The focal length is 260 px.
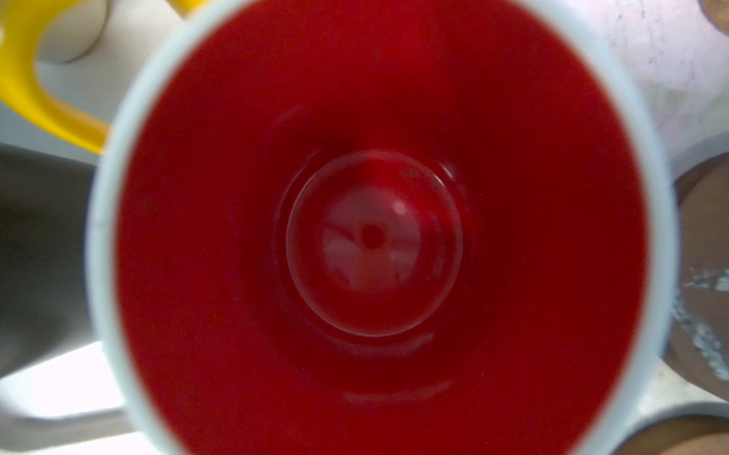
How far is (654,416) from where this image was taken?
0.393ft

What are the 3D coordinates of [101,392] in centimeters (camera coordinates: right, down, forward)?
(-13.6, 7.5, 13.0)

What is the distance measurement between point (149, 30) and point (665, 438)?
0.30m

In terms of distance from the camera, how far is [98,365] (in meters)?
0.13

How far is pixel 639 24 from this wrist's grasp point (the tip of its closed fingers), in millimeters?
188

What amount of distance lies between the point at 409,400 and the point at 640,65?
0.17 metres

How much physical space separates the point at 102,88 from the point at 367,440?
0.620 ft

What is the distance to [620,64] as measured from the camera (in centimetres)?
11.7

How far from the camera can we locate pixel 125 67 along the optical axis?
0.13m

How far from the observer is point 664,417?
0.12 meters

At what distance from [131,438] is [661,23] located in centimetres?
31.3

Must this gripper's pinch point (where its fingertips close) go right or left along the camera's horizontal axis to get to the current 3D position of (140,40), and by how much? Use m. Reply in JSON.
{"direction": "left", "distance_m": 0.114}

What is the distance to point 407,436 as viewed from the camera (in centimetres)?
6.1

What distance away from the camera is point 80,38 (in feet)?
0.42

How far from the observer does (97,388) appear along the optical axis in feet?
0.43

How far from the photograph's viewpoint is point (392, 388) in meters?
0.08

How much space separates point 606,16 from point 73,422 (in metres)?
0.32

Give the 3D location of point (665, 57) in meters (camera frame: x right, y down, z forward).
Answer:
(0.135, -0.076, 0.116)

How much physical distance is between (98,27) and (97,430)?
18.8 centimetres

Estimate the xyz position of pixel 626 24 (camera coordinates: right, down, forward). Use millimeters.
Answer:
(118, -90, 116)
